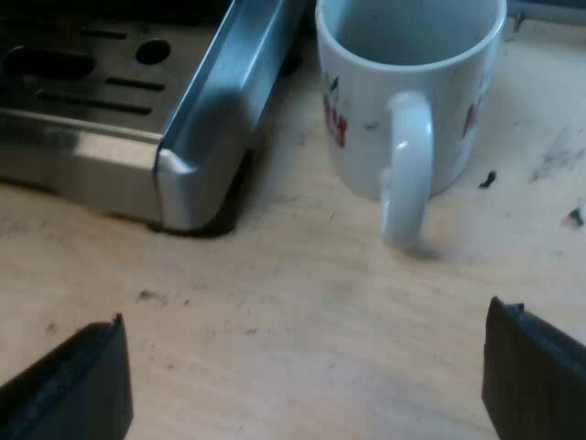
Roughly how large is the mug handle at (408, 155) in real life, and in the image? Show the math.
Physical span ≈ 7.0 cm
Edge pixels: (400, 245), (414, 92)
Span in the image = √((414 − 400)² + (245 − 92)²) = 154 px
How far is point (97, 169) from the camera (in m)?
0.282
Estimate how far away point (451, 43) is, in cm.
28.9
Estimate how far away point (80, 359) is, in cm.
8.9
